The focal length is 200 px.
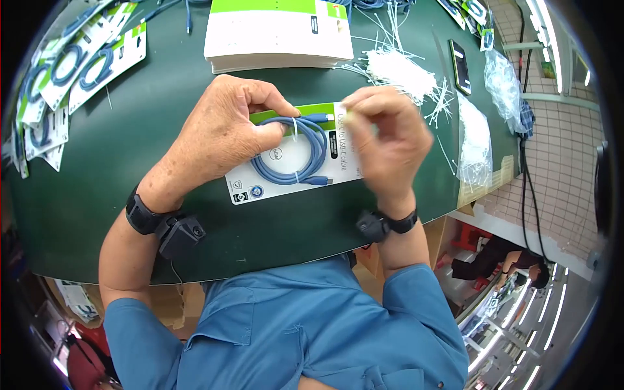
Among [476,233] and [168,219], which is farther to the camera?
[476,233]

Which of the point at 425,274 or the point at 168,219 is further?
the point at 425,274

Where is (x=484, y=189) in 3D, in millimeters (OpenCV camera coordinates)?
(605, -10, 474)

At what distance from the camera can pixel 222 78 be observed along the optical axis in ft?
0.449

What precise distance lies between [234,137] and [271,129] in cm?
3.9

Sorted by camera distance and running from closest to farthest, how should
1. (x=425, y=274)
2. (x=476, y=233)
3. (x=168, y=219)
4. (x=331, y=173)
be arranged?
(x=168, y=219), (x=331, y=173), (x=425, y=274), (x=476, y=233)

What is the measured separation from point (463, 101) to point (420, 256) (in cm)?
40.8

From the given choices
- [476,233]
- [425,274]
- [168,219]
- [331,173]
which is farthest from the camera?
[476,233]

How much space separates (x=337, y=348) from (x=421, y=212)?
1.083 feet

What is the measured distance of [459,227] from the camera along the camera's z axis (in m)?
1.647

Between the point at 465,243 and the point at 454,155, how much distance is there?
1.849m

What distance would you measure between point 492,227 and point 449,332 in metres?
1.351

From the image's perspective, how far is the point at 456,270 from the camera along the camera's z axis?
1.600 m

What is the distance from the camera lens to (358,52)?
0.891ft

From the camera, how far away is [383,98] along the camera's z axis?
0.147 m

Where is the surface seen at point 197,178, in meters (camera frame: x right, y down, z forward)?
(-0.090, -0.012, 0.148)

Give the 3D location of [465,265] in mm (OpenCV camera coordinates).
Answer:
(1850, 850, 1638)

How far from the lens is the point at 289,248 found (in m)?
0.304

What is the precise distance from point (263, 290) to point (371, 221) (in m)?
0.180

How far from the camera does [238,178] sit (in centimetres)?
22.0

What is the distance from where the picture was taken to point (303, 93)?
26.9 cm

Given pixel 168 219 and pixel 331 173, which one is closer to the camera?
pixel 168 219

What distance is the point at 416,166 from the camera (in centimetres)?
18.2
